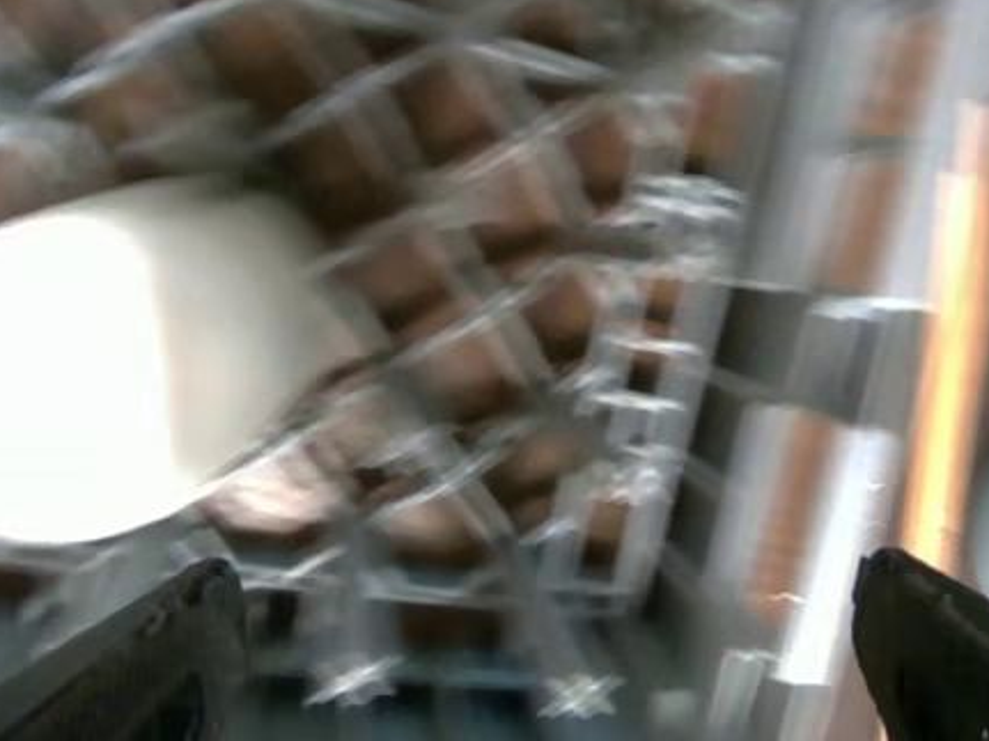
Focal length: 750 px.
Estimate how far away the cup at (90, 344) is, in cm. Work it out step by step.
True size ≈ 5.7 cm
Opposite edges: (32, 213), (166, 515)
Size in pixels = √((166 - 32)² + (515 - 213)²) = 330 px
Depth = focal length × true size / size in pixels = 750 × 5.7 / 330 = 13.0 cm
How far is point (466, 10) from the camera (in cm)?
22.4
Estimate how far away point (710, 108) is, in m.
0.25
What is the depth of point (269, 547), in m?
0.24
